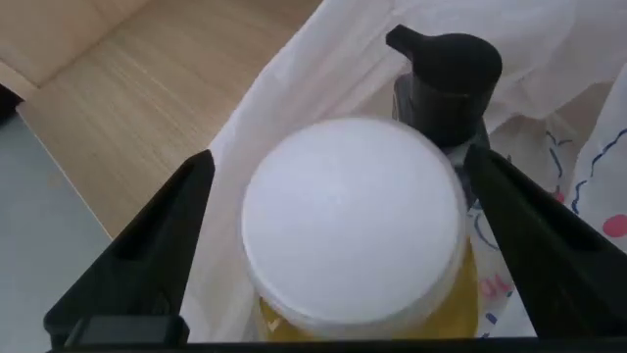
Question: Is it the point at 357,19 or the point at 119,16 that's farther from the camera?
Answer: The point at 119,16, by depth.

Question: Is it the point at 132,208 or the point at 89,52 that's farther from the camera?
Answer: The point at 89,52, by depth.

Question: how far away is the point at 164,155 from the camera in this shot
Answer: Approximately 311 mm.

